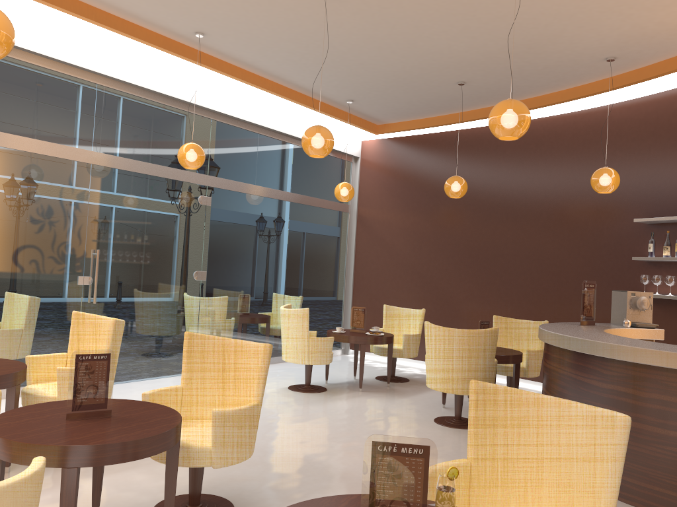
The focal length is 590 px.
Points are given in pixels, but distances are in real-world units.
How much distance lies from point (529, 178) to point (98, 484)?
273 inches

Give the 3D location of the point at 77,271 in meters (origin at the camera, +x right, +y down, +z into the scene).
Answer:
(-2.86, 0.20, 6.42)

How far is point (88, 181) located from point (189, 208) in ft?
4.59

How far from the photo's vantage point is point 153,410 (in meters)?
3.09

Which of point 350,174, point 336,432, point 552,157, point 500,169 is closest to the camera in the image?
point 336,432

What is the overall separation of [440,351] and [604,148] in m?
3.80

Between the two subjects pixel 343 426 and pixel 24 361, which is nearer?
pixel 343 426

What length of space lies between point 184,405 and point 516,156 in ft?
21.1

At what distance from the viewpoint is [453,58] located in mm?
6769

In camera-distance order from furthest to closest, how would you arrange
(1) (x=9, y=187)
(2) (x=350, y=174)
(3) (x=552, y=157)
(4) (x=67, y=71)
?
(2) (x=350, y=174) → (3) (x=552, y=157) → (4) (x=67, y=71) → (1) (x=9, y=187)

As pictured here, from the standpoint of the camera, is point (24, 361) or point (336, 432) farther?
point (24, 361)

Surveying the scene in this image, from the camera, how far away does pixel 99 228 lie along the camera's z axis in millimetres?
6611

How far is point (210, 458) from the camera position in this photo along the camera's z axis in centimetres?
324

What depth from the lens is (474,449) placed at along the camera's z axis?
8.46ft

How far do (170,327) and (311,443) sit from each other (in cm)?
316

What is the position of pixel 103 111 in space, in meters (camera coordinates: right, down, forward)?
(-2.65, -1.60, 6.61)

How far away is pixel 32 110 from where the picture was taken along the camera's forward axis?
236 inches

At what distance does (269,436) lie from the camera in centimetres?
509

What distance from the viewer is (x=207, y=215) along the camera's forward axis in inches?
308

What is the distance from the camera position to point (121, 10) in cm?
598

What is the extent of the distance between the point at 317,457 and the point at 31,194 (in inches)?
156

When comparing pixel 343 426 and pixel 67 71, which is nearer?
pixel 343 426

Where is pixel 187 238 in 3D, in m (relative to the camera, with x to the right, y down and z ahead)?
(-1.95, -0.19, 7.58)
